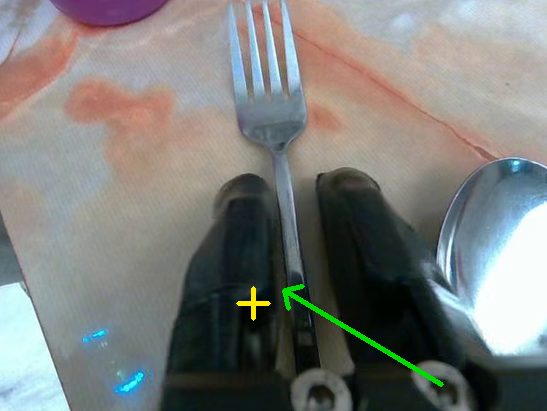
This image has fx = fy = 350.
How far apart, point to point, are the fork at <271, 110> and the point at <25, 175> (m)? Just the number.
0.083
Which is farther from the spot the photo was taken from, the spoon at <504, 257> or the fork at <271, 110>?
fork
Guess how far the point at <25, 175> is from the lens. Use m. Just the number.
0.113
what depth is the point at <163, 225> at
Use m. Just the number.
0.103
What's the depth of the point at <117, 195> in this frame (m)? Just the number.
0.108
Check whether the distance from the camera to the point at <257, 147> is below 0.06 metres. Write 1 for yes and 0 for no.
0
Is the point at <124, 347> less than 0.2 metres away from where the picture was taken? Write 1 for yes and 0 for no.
1
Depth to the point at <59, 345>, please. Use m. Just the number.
0.090
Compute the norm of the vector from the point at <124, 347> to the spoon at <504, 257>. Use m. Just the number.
0.099
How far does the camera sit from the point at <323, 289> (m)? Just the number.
0.092
